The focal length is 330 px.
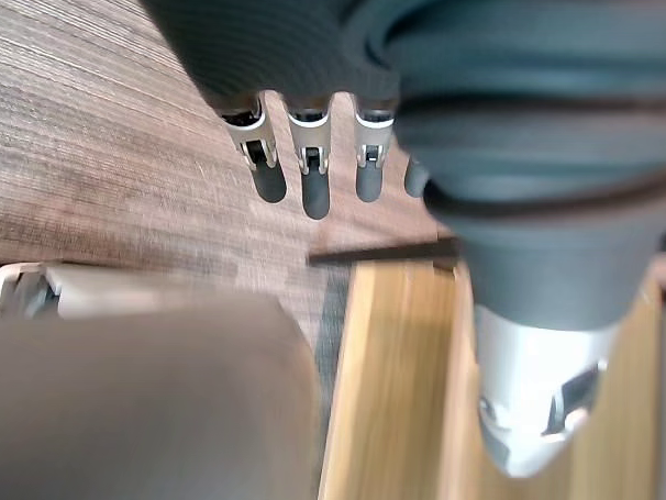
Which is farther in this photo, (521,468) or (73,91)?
(73,91)

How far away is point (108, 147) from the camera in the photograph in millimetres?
374

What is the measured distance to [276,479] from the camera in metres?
0.07

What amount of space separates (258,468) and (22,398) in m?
0.06

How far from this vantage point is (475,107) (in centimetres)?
4.7

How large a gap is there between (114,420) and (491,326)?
0.07m

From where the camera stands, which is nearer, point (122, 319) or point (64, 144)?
point (122, 319)

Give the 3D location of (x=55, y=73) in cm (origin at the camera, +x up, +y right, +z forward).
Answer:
(18.4, -28.8, 35.4)

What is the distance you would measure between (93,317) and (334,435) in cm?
40.0

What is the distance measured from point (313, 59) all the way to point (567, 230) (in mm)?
58

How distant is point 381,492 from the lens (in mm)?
411

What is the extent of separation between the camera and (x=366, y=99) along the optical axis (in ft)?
0.31

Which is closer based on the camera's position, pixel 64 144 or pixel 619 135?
pixel 619 135

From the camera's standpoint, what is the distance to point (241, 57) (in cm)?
7.6

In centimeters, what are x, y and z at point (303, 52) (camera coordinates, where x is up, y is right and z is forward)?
(4.0, -0.6, 6.9)

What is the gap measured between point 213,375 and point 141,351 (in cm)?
1.6

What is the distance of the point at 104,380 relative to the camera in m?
0.06

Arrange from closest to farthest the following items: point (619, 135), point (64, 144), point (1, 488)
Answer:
point (619, 135) → point (1, 488) → point (64, 144)

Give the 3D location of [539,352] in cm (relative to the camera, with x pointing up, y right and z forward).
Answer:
(-1.9, 3.8, 6.0)

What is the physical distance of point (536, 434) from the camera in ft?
0.23

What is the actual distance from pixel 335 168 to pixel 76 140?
33.2cm

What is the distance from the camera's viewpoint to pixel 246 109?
0.354ft

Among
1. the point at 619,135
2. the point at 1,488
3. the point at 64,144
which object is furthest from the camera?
the point at 64,144
